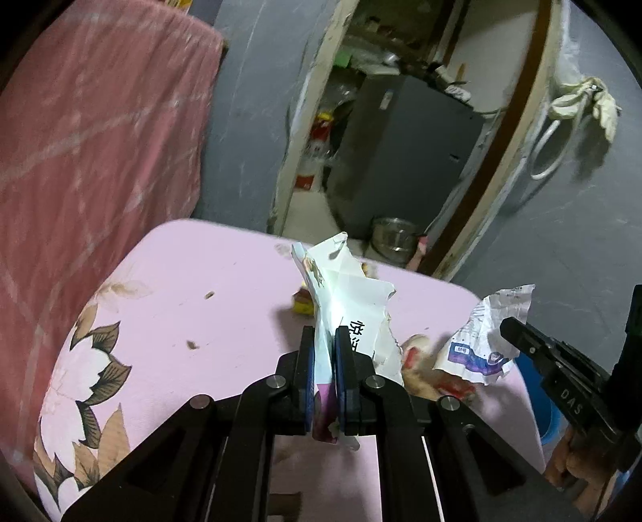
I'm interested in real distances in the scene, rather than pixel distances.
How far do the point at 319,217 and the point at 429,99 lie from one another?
851 millimetres

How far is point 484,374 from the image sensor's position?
146 mm

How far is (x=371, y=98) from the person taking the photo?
3.230 ft

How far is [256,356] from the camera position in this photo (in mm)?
160

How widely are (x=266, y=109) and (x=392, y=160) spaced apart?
65.7 cm

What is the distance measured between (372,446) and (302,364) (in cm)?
10.2

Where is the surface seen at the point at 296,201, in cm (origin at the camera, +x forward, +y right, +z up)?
(141.0, -14.9, 40.5)

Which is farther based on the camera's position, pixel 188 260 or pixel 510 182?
pixel 510 182

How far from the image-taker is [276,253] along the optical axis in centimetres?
24.9

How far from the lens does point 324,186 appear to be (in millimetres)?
1576

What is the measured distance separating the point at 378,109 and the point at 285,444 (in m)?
1.18

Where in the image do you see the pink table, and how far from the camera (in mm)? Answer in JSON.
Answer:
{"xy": [201, 305], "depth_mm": 174}

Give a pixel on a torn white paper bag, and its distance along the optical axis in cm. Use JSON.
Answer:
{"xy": [349, 297], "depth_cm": 12.7}

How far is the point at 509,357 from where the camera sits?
0.14 m

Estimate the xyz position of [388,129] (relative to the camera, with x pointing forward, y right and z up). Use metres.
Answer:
(0.866, 0.272, 0.576)

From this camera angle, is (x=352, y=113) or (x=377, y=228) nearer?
(x=377, y=228)

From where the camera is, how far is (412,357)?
0.19 m

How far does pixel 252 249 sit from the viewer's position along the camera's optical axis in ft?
0.79

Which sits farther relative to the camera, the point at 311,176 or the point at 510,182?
the point at 311,176

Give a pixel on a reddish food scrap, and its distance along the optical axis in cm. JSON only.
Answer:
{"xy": [425, 374], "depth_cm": 17.4}
